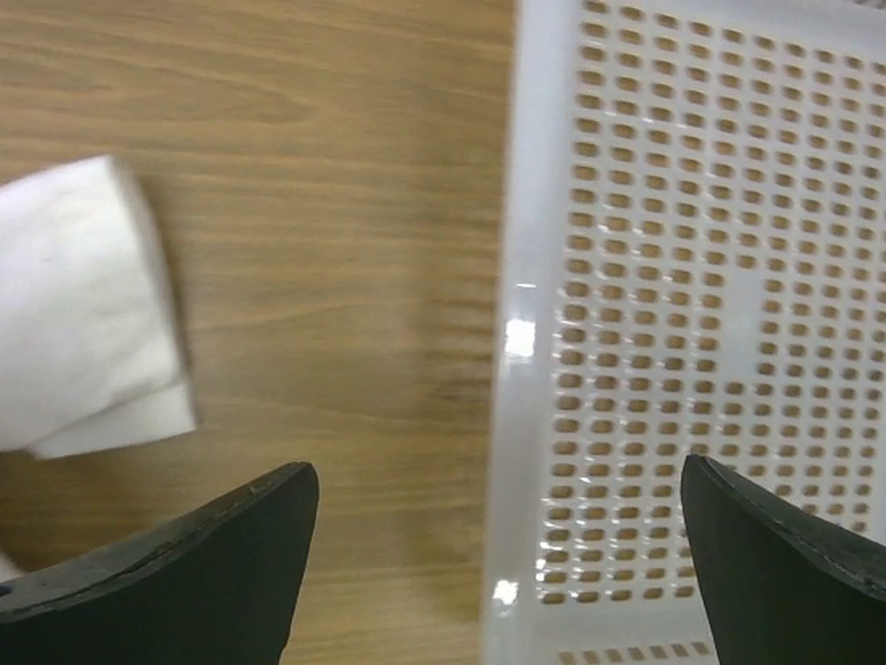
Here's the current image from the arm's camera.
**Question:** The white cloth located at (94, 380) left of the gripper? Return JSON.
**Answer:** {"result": true}

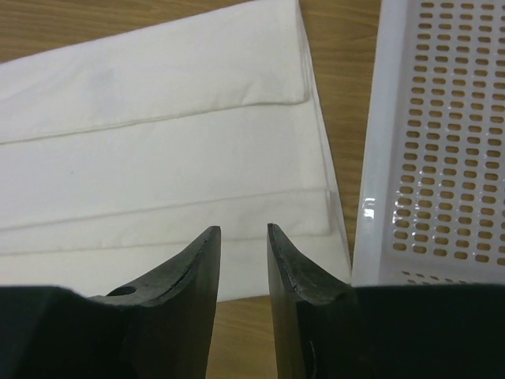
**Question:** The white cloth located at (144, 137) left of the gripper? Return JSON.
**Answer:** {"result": true}

